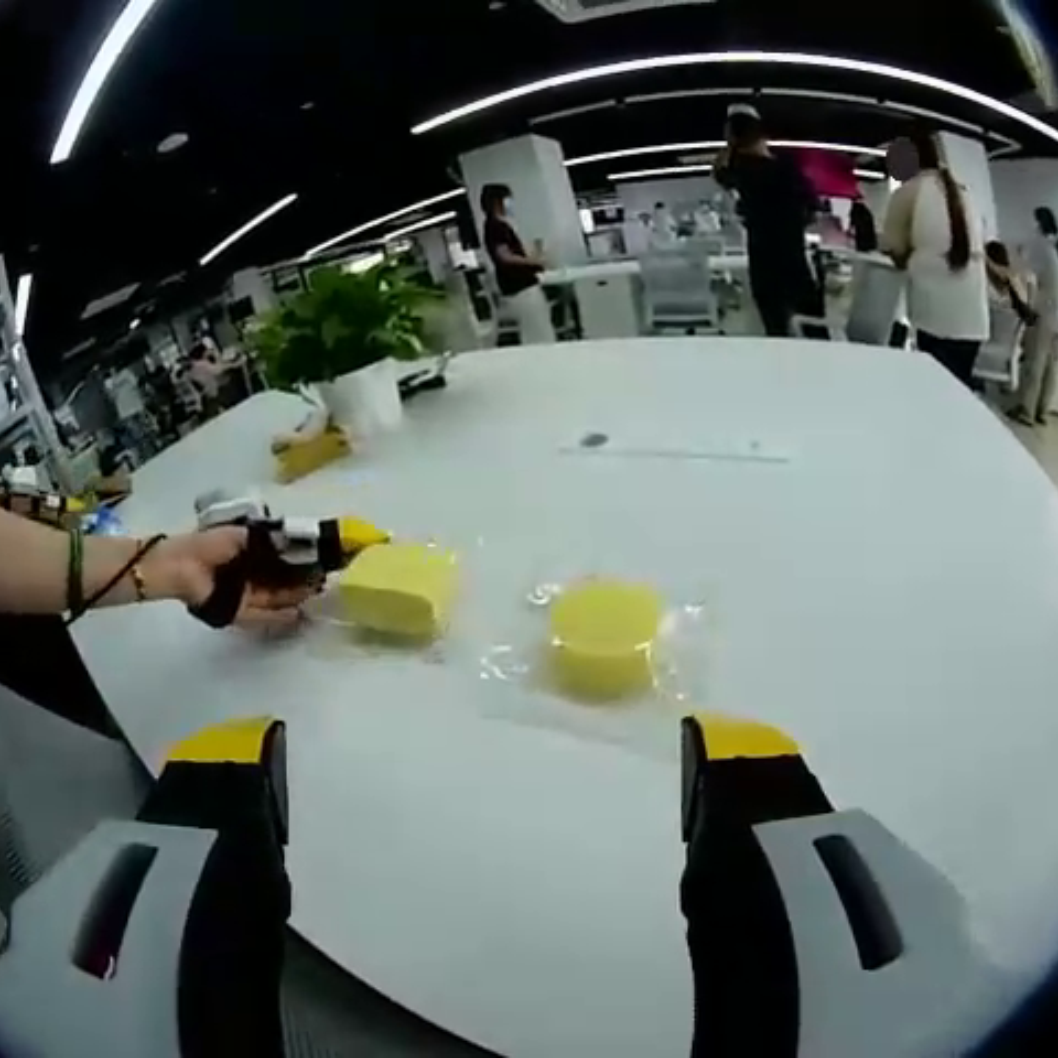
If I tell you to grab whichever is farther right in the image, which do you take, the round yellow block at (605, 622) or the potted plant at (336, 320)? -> The round yellow block.
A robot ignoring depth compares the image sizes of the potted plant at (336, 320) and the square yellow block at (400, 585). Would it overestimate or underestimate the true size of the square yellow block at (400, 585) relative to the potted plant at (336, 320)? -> Overestimate.
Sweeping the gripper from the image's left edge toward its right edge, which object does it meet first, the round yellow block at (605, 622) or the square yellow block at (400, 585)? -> The square yellow block.
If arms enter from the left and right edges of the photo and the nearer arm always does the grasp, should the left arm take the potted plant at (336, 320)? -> Yes.
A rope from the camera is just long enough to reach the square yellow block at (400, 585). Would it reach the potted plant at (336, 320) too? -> No.
